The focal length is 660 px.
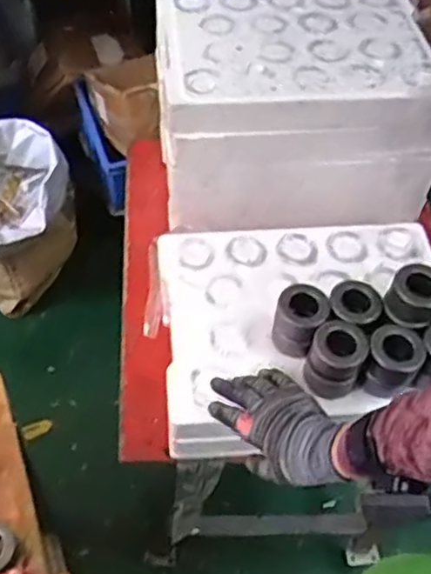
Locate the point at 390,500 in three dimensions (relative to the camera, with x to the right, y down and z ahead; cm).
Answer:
(15.2, 18.6, 59.7)

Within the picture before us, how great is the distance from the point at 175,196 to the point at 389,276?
31.2 centimetres

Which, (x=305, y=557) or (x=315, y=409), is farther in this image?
(x=305, y=557)

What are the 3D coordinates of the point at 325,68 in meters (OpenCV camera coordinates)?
(0.144, -0.289, 0.868)

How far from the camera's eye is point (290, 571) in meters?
1.382

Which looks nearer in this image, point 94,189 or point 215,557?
point 215,557

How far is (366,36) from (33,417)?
113.7cm

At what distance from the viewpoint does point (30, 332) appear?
169.8 cm

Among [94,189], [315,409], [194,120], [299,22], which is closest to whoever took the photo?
[315,409]

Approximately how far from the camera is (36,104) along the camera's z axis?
188.0 centimetres

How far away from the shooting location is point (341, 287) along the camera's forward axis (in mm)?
794

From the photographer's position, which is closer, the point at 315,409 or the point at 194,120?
the point at 315,409

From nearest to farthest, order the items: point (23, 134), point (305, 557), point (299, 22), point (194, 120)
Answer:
point (194, 120), point (299, 22), point (305, 557), point (23, 134)

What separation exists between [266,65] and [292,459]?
503 millimetres

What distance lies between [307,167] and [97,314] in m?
0.943

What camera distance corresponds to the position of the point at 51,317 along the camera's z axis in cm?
170.7

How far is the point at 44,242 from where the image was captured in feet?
5.480

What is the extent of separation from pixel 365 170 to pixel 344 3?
257mm

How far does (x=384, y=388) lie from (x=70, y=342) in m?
1.072

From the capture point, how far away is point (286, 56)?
0.883m

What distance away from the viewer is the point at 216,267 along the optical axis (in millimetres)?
892

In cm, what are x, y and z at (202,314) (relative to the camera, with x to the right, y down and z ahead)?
(-1.7, 3.5, 85.4)

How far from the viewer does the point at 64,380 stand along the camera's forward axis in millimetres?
1636
